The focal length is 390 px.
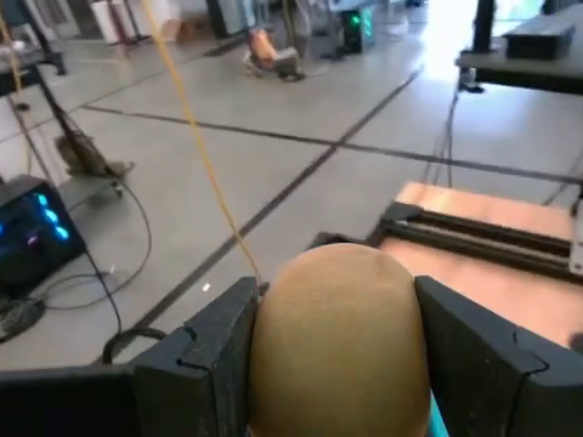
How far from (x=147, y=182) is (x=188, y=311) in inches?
56.31

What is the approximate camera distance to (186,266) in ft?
6.854

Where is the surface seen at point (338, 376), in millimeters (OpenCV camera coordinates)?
(10, 34, 84)

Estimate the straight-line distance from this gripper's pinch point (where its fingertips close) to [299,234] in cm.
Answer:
203.6

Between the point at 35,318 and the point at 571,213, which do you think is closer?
the point at 571,213

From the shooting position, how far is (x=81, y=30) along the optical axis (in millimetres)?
6238

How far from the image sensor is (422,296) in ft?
0.322

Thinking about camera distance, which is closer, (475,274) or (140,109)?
(475,274)

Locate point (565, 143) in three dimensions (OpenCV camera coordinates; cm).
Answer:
(176.4, -48.1, 247.0)

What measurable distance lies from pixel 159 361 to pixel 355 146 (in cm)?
288.2

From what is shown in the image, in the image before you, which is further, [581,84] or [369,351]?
[581,84]

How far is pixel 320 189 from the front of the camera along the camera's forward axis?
246.7 centimetres

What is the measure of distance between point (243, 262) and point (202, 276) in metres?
0.219

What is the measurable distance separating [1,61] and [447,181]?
2.496 m

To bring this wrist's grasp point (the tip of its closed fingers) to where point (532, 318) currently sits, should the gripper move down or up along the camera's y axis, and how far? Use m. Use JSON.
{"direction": "down", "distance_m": 0.116}

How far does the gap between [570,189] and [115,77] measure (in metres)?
5.460

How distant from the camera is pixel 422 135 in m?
2.810

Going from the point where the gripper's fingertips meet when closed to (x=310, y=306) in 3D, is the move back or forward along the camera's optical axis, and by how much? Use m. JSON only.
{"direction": "back", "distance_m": 0.019}

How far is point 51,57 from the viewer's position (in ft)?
6.940

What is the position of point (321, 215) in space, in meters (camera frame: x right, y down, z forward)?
(0.172, -0.016, 2.252)

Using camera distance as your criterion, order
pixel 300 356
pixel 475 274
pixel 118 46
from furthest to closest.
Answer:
pixel 118 46 > pixel 475 274 > pixel 300 356

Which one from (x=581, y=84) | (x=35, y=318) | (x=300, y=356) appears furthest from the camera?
(x=35, y=318)

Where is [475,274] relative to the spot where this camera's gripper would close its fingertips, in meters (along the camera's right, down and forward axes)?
(0.272, 0.067, 0.488)

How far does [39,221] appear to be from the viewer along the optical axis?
2.159 meters

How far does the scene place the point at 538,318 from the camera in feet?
1.702

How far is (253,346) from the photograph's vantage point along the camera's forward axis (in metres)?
0.092

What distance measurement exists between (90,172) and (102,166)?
9.8 cm
